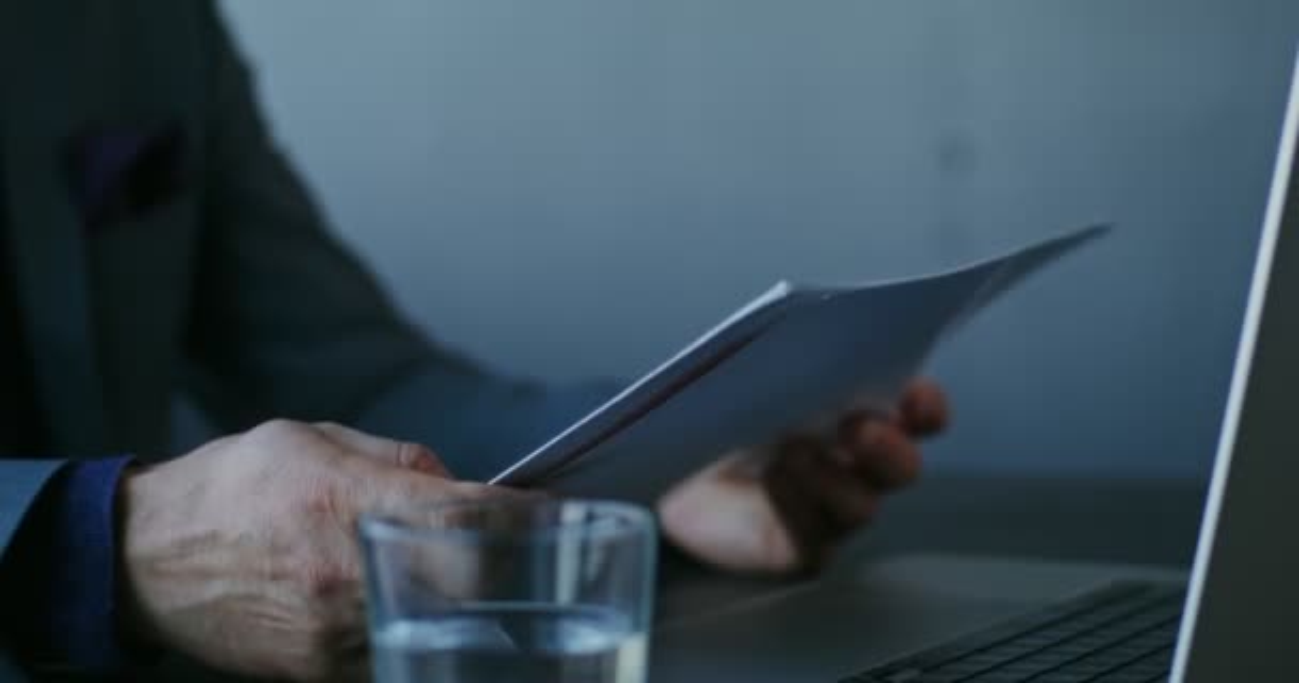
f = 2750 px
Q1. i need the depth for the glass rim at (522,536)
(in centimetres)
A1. 86cm

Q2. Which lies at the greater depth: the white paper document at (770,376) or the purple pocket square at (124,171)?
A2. the purple pocket square

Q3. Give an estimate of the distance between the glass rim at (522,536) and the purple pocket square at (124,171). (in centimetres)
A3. 80cm

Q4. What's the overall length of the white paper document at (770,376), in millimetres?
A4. 261mm

